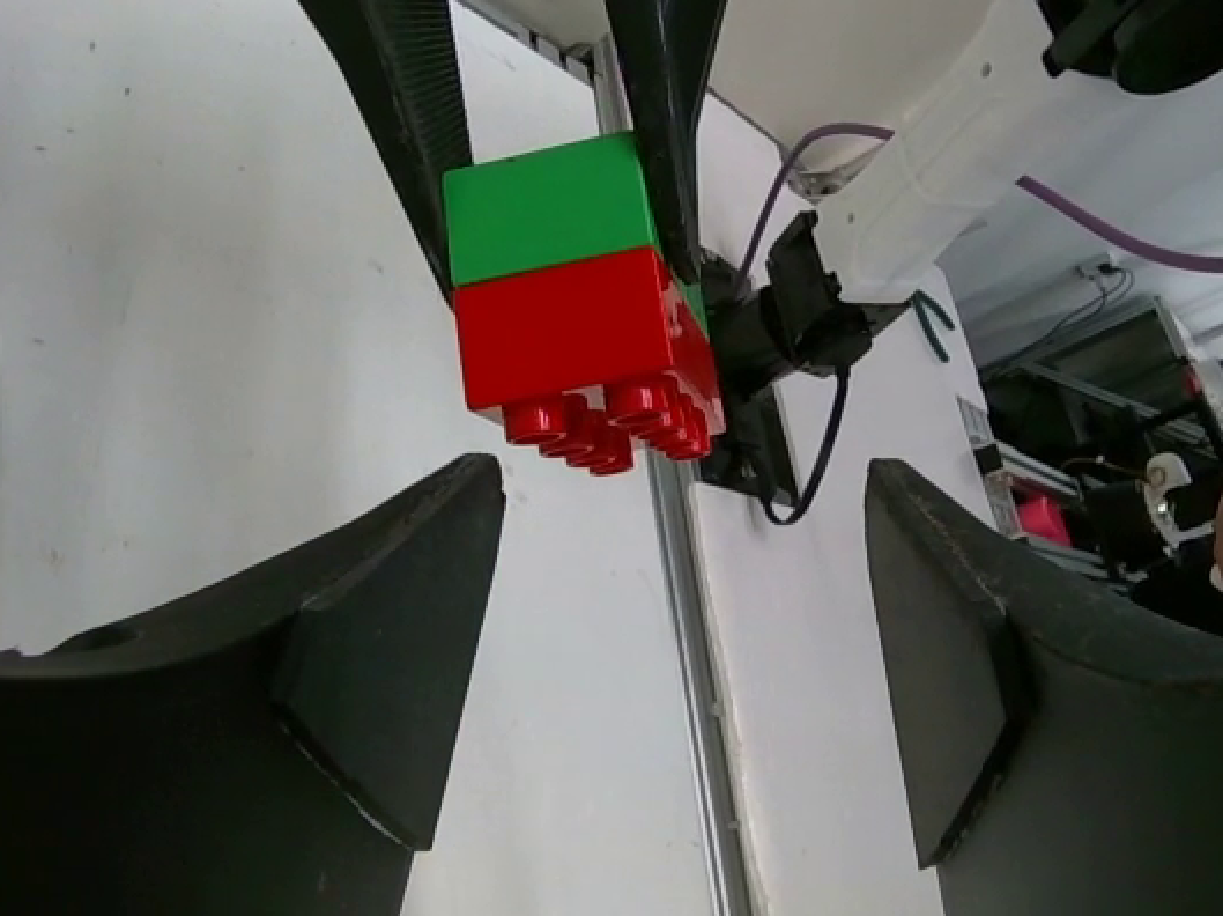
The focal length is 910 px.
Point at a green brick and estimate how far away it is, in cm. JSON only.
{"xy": [556, 204], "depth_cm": 13.7}
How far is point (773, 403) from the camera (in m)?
0.664
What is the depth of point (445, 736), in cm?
12.3
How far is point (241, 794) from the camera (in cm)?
7.1
